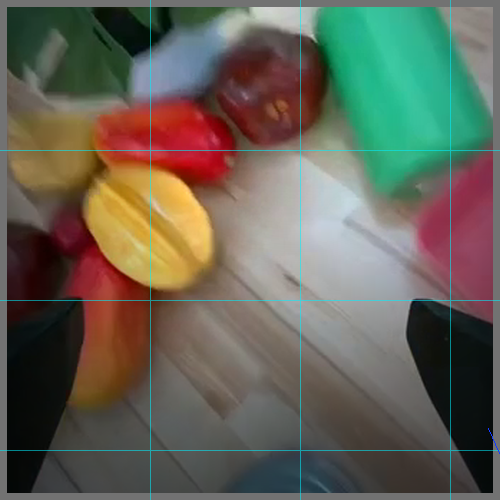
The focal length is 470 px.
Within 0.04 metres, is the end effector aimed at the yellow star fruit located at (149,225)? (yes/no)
No

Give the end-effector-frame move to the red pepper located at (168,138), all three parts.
0.04 metres left; 0.01 metres up; 0.24 metres forward

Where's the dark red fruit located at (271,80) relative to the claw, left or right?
Right

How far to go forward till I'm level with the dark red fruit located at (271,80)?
Roughly 0.22 metres

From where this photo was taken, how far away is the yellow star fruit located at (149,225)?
Roughly 0.31 metres

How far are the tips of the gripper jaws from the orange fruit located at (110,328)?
Roughly 0.22 metres

